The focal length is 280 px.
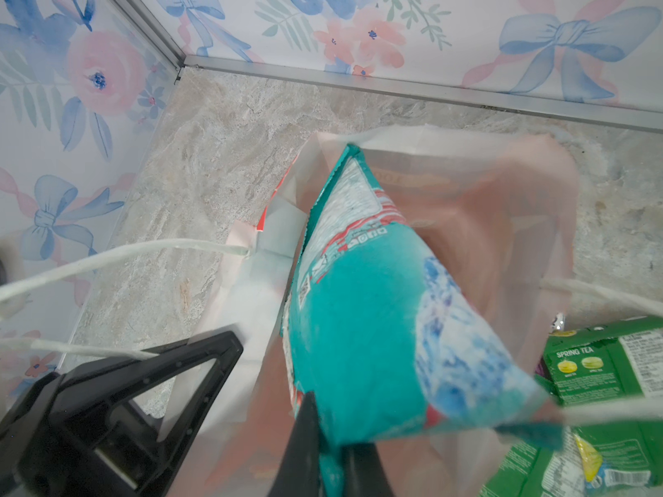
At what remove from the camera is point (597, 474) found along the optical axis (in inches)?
11.00

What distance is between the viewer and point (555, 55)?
0.355 m

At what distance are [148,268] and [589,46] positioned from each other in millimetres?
704

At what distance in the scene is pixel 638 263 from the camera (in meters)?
0.330

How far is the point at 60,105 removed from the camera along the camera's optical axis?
468 millimetres

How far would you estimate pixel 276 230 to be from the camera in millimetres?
166

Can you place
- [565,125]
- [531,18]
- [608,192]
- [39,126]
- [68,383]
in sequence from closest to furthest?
1. [68,383]
2. [531,18]
3. [608,192]
4. [565,125]
5. [39,126]

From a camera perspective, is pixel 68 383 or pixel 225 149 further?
pixel 225 149

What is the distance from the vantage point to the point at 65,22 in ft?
1.470

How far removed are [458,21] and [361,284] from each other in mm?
420

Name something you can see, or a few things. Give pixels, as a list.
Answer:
- paper bag (524, 202)
- white cord handles (102, 258)
- teal packet (361, 327)

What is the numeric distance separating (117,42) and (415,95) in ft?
1.822

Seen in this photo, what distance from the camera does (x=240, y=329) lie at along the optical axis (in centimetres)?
17.0

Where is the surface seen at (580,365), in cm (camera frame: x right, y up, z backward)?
(26.4, -11.6, -29.8)

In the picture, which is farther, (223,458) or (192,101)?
(192,101)

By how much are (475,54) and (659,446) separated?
0.459 metres

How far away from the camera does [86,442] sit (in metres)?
0.117

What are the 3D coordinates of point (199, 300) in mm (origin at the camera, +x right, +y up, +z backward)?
(-220, -81, -462)
